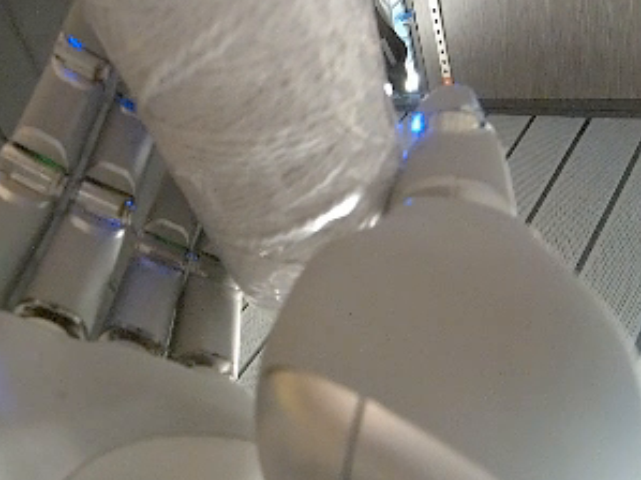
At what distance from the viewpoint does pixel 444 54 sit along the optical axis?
2204 mm

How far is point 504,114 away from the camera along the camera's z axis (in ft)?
7.263

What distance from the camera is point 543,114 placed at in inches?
83.96

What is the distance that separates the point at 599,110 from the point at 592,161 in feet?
0.795

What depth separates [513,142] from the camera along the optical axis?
2093 millimetres

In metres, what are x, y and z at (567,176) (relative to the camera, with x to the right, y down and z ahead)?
(0.826, -0.208, 1.894)

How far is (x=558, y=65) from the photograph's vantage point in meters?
1.998

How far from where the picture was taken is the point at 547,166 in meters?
1.957

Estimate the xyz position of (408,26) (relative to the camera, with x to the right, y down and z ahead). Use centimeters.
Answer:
(36.3, -87.3, 221.4)

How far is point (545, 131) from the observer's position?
81.58 inches

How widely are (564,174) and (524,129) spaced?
291mm

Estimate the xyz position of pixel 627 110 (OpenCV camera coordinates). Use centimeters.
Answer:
(105.0, -43.2, 197.2)

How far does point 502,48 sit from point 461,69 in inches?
7.48

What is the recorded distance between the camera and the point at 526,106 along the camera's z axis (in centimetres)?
215.4

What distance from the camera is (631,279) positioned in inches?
62.07
